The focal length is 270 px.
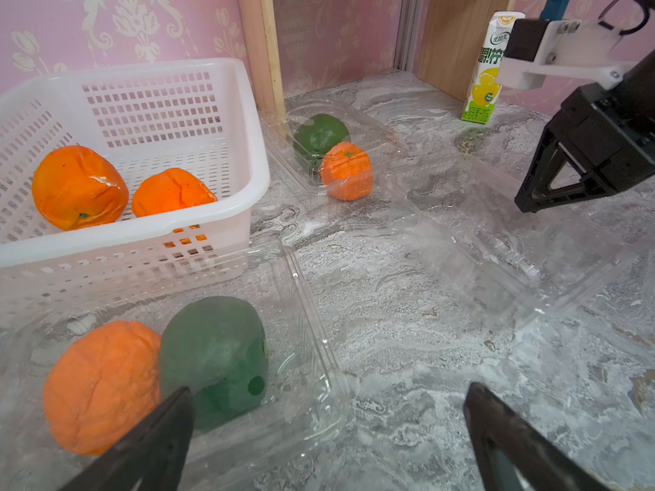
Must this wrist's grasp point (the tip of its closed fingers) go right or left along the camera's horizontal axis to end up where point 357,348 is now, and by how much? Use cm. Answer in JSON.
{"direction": "right", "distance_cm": 2.2}

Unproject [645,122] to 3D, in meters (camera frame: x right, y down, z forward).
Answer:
(0.199, -0.072, 0.168)

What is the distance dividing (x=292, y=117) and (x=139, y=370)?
0.463 metres

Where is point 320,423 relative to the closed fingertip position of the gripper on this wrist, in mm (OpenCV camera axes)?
(-5, 62, 89)

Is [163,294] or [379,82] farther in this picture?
[379,82]

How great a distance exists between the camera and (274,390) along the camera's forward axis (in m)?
0.199

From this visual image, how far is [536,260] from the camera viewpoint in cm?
27.2

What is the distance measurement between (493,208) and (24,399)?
0.457m

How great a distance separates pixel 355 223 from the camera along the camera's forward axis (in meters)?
0.316

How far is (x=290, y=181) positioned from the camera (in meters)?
0.375

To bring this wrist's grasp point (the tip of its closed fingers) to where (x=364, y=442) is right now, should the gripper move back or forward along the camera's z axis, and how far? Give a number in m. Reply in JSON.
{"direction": "forward", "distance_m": 0.081}

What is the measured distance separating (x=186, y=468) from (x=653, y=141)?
0.344m

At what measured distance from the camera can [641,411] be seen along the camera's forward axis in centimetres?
18.4

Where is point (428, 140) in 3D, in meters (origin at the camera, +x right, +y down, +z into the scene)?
(0.165, -0.160, 0.444)

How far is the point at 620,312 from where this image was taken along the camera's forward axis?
232 mm

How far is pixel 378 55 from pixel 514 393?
0.751 meters

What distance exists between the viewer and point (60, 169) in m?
0.271

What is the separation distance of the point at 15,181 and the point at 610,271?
1.941 ft

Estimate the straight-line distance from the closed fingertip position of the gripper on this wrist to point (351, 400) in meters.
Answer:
0.112

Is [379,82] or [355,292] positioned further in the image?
[379,82]

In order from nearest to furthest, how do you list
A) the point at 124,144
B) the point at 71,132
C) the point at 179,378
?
the point at 179,378, the point at 71,132, the point at 124,144

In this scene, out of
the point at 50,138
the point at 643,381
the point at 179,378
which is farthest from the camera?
the point at 50,138

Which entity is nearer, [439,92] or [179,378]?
[179,378]

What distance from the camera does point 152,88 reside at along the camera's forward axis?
0.389 meters

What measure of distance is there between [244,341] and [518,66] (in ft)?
0.949

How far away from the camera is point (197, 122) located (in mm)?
427

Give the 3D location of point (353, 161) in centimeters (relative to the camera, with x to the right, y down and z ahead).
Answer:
(2.9, -9.0, 31.2)
